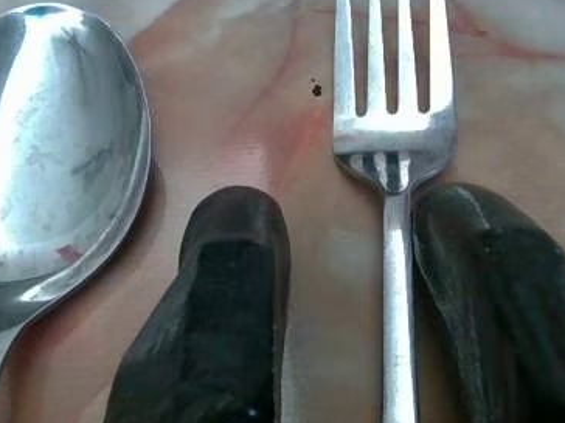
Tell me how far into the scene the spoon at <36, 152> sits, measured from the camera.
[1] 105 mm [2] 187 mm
1
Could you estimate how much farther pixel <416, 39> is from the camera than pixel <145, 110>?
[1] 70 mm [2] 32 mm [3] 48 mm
2
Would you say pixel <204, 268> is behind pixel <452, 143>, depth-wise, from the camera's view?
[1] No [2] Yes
1
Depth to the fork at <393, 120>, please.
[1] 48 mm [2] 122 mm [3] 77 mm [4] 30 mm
2
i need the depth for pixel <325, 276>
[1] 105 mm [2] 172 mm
1
